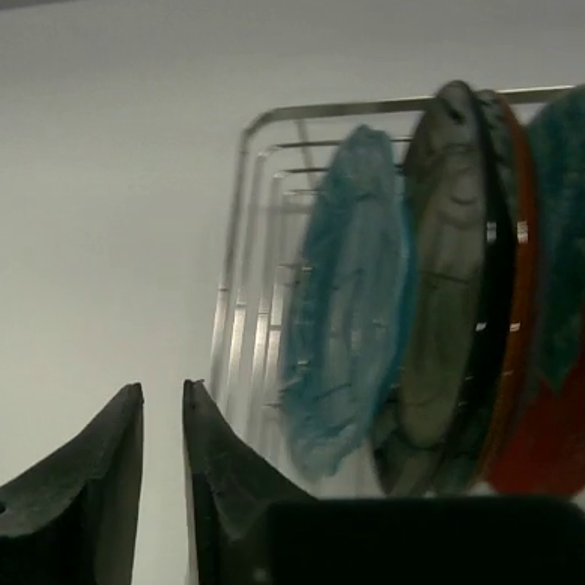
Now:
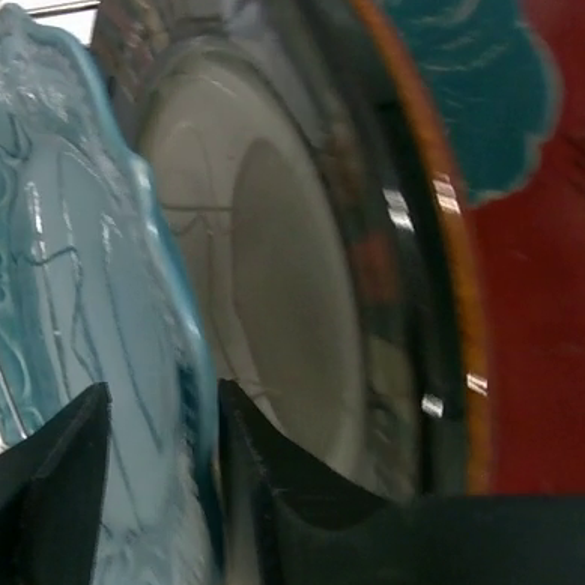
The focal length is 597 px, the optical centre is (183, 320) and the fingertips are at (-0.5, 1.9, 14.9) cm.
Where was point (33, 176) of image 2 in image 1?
[348, 224]
